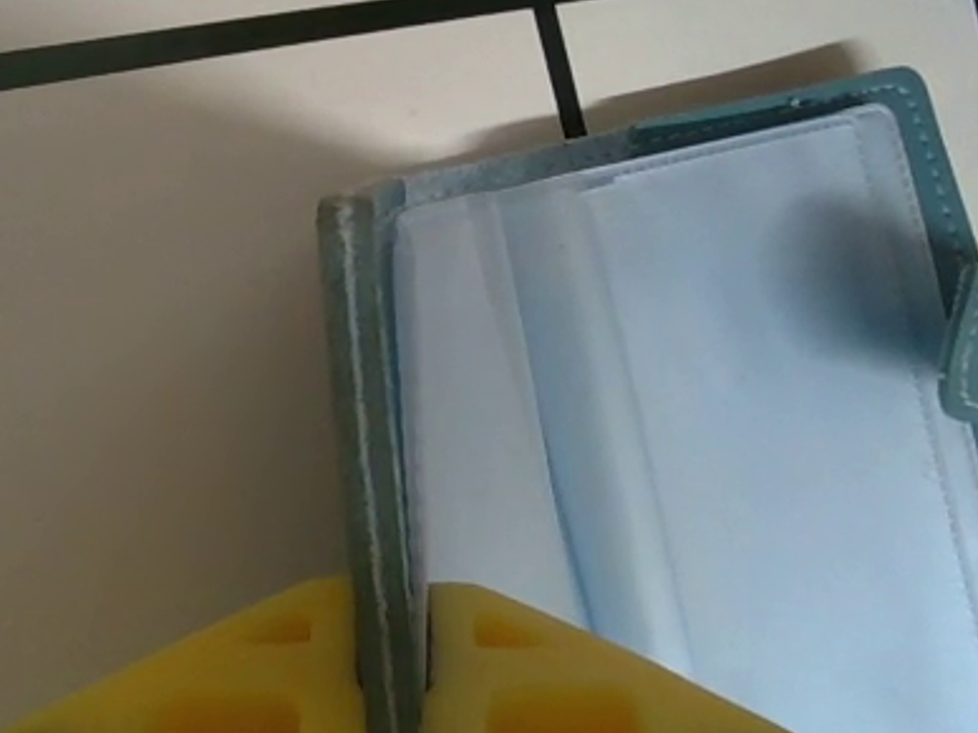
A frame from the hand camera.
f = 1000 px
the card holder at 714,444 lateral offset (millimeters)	right 43
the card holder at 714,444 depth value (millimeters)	134
